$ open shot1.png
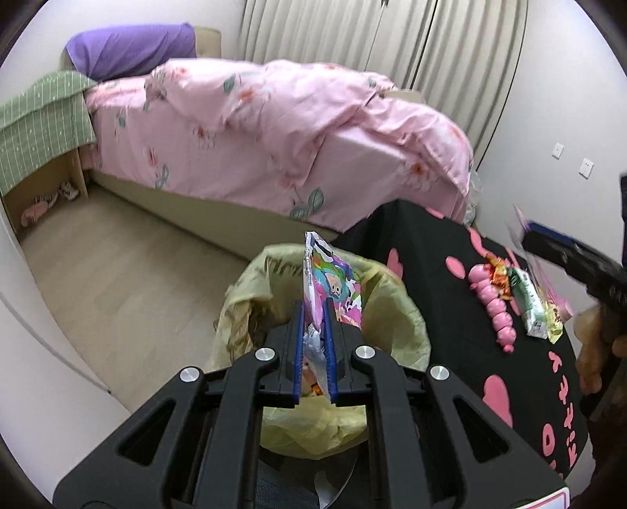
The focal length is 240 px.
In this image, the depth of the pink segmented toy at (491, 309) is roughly 26.1cm.
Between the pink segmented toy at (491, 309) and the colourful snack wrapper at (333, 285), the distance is 27.4cm.
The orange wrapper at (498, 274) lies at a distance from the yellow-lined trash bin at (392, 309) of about 22.9cm.
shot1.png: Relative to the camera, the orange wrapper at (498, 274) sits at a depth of 32.1cm.
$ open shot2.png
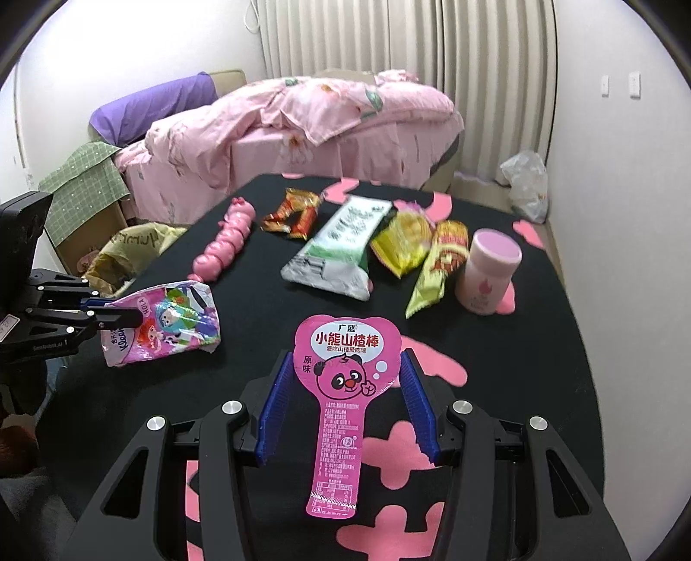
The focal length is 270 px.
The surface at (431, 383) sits 9.1cm from the camera.
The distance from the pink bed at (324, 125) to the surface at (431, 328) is 41.8cm.
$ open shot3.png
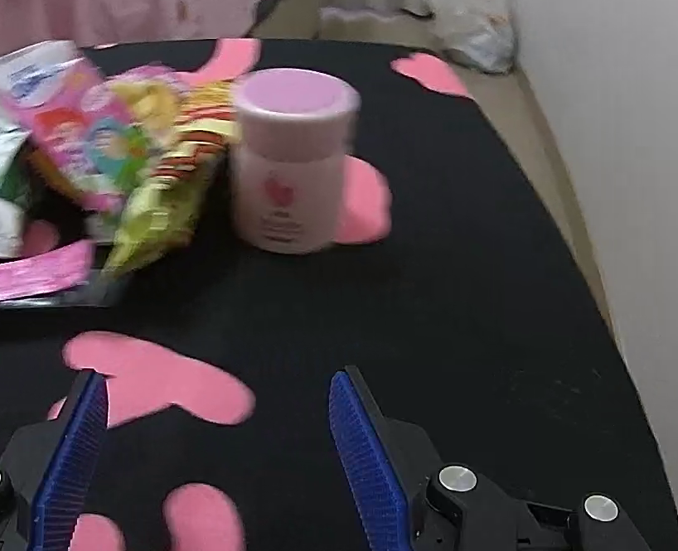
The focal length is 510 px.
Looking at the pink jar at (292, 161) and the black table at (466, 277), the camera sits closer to the pink jar.
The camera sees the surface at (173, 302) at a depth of 19.4cm.
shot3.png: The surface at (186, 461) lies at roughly 14.8cm from the camera.
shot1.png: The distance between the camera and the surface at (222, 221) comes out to 79.6cm.
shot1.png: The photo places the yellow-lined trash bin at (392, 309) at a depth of 27.9cm.
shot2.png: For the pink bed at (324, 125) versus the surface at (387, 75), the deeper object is the surface at (387, 75).
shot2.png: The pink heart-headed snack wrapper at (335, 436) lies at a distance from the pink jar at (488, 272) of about 18.6cm.
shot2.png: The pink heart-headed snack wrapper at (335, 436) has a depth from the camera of 10.0cm.
